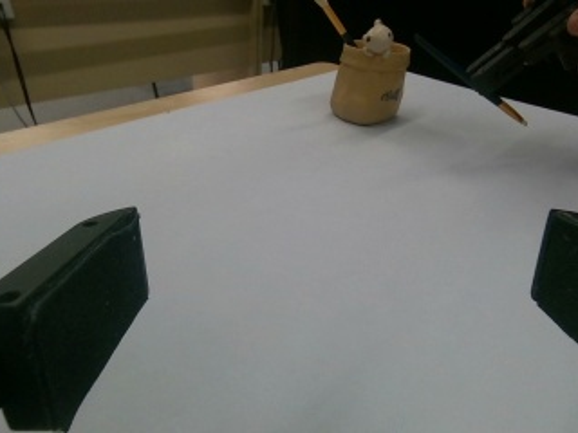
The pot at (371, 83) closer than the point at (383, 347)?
Nope
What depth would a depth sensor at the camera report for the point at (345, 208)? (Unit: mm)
The camera sees the point at (345, 208) at a depth of 298 millimetres.
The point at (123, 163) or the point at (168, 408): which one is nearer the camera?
Checking the point at (123, 163) against the point at (168, 408), the one with less depth is the point at (168, 408).
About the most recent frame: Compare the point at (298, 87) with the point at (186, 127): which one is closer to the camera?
Between the point at (186, 127) and the point at (298, 87), the nearer to the camera turns out to be the point at (186, 127).
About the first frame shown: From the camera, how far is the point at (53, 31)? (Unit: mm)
Along the camera's viewing axis, the point at (53, 31) is 1306 millimetres out.
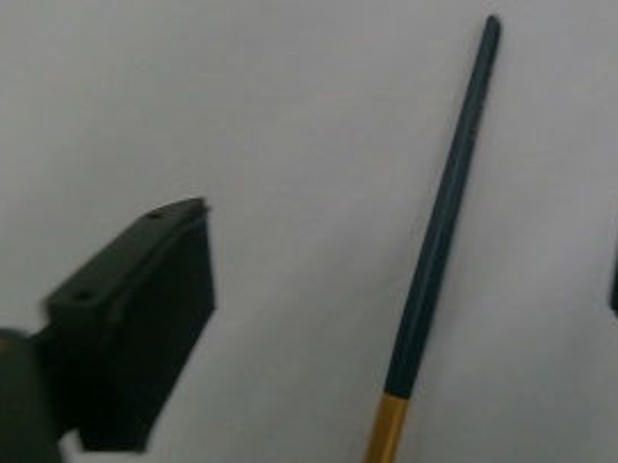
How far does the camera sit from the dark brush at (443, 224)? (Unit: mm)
The depth at the dark brush at (443, 224) is 136 millimetres.
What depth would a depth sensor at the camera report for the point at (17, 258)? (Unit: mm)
Measured from the camera, the point at (17, 258) is 165 millimetres away.
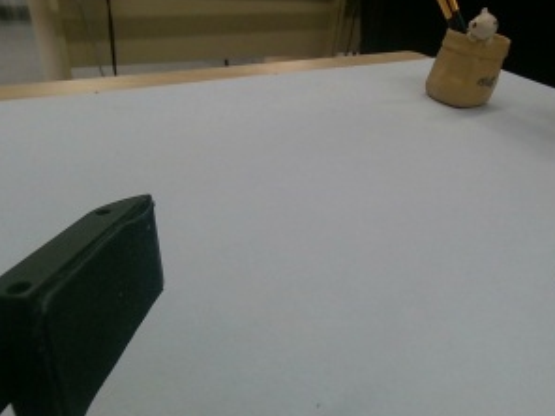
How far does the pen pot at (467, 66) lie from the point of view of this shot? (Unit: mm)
Looking through the camera, the pen pot at (467, 66) is about 429 millimetres away.
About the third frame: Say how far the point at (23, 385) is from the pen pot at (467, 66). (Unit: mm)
Measured point to point, the point at (23, 385) and the pen pot at (467, 66) are 480 millimetres apart.
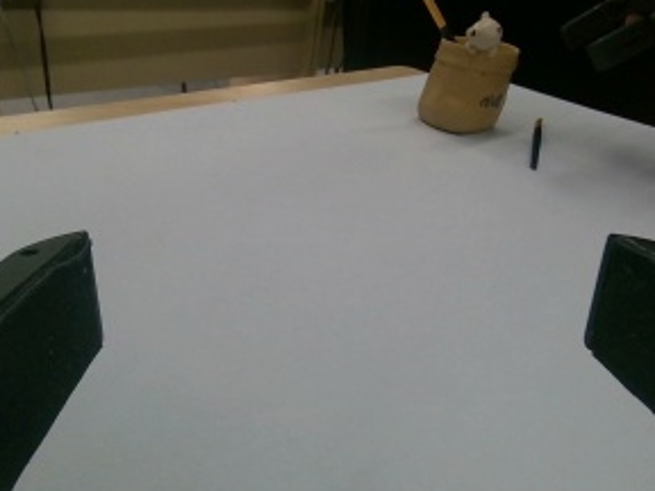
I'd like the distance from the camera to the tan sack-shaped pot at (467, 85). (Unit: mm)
The depth at the tan sack-shaped pot at (467, 85) is 457 millimetres.
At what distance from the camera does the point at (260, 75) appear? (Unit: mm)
The distance from the camera to the point at (260, 75) comes out to 1875 millimetres.
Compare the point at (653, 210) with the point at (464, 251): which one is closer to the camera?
Of the point at (653, 210) and the point at (464, 251), nearest the camera position is the point at (464, 251).
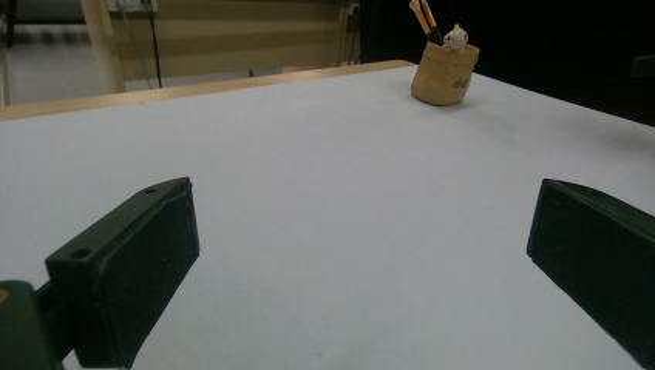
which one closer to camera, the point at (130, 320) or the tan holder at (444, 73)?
When the point at (130, 320) and the tan holder at (444, 73) are compared by distance to the camera, the closer is the point at (130, 320).
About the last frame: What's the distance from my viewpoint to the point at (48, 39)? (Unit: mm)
The depth at the point at (48, 39) is 2998 millimetres.
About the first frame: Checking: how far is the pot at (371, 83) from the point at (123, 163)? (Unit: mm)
The pot at (371, 83) and the point at (123, 163) sit about 257 millimetres from each other.
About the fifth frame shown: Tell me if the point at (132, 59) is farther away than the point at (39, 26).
Nope
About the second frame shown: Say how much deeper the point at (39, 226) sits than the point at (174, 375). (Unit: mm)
Relative to the camera, the point at (39, 226) is deeper than the point at (174, 375) by 79 millimetres.
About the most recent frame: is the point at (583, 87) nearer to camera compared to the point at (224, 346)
Nope
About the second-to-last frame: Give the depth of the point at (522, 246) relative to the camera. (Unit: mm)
The estimated depth of the point at (522, 246) from the camera is 316 millimetres.
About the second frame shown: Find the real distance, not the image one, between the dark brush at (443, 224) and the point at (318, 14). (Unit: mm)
The 3D distance between the dark brush at (443, 224) and the point at (318, 14) comes to 77 millimetres.
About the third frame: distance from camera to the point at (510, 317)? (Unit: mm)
The distance from the camera to the point at (510, 317) is 198 millimetres.
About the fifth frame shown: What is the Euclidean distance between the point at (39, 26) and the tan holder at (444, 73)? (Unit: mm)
The direct distance between the point at (39, 26) and the tan holder at (444, 73) works out to 4383 millimetres.
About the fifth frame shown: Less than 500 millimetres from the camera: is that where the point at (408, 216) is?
Yep
